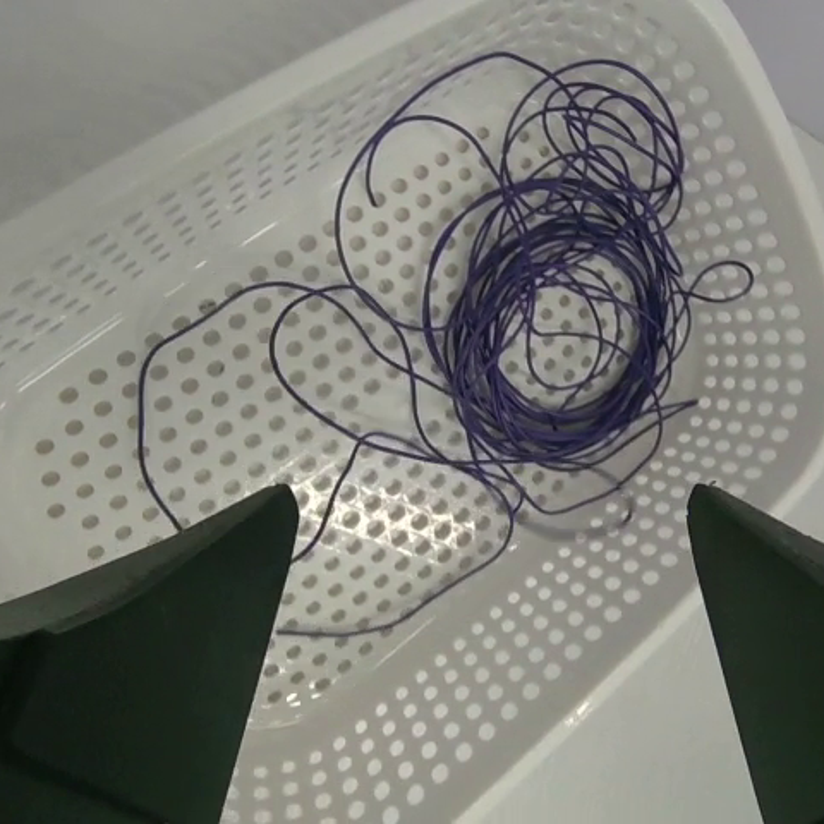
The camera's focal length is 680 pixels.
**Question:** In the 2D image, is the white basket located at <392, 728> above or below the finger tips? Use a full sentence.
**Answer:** In the 2D image, the white basket located at <392, 728> is below the finger tips.

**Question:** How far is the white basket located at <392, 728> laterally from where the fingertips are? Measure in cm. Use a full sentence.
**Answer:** Lining my fingers up with the white basket located at <392, 728> takes a sideways move of 4.3 cm left.

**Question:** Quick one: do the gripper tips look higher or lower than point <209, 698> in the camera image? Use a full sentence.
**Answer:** The gripper tips are higher in the camera image.

